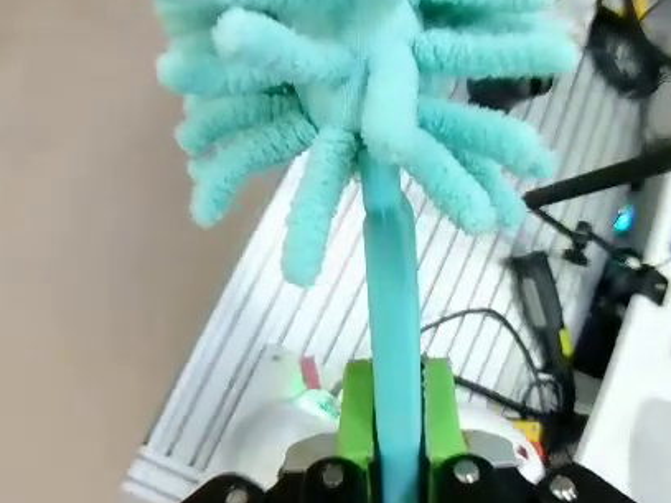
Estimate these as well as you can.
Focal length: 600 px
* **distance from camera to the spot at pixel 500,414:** 0.77 meters
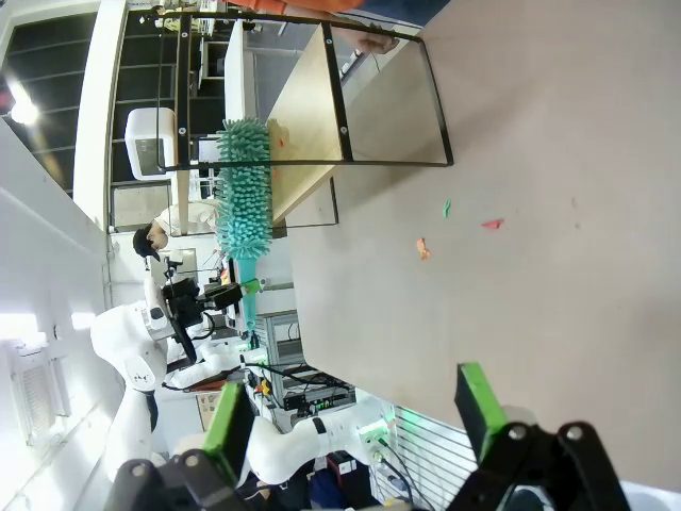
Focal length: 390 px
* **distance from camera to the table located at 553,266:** 0.36 meters
